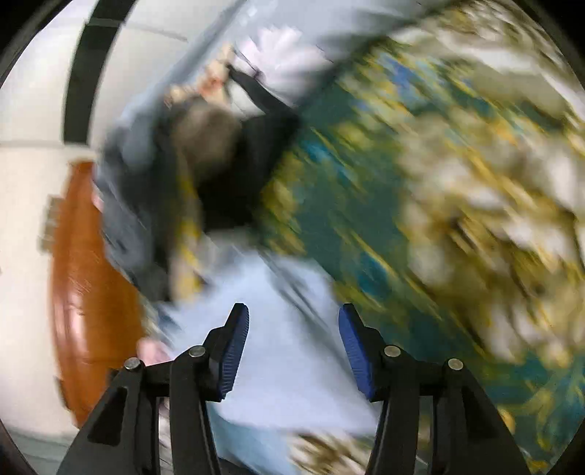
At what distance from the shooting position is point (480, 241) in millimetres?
107

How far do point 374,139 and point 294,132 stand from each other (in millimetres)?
105

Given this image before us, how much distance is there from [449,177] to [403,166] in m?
0.038

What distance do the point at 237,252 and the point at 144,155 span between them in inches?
6.03

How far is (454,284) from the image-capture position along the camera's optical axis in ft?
0.397

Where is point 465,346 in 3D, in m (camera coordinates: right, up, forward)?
(0.121, -0.068, 0.109)

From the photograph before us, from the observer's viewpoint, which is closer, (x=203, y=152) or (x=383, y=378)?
(x=383, y=378)

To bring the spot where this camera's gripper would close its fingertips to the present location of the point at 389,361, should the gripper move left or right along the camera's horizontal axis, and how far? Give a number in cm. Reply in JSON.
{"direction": "right", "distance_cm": 3.4}

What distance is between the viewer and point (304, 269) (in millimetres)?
209

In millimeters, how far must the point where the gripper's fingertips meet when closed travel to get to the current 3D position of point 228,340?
51

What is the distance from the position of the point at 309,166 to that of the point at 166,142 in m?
0.160

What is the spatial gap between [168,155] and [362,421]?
0.330m

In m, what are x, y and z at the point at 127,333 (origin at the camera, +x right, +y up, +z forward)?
(-0.898, -0.466, 0.931)

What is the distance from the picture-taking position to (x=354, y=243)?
7.10 inches

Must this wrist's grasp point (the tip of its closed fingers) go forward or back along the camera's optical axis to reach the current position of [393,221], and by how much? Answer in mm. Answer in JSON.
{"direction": "forward", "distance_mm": 26}

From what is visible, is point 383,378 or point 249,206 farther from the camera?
point 249,206

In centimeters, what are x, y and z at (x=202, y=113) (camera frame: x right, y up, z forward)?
(-10.4, 15.8, 21.5)

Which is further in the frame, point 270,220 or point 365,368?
point 270,220

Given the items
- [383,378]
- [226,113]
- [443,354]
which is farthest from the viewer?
[226,113]

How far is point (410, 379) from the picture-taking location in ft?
0.189

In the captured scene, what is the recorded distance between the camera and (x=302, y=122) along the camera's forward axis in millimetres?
223

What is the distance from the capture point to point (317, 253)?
8.17 inches

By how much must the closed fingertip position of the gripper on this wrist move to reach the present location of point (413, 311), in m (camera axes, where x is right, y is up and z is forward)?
(0.088, -0.009, 0.013)

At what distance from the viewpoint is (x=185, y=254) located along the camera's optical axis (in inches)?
10.12

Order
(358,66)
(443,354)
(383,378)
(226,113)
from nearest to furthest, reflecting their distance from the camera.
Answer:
(383,378) < (443,354) < (358,66) < (226,113)

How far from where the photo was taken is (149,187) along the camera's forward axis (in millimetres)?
199

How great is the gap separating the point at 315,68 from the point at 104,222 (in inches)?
13.96
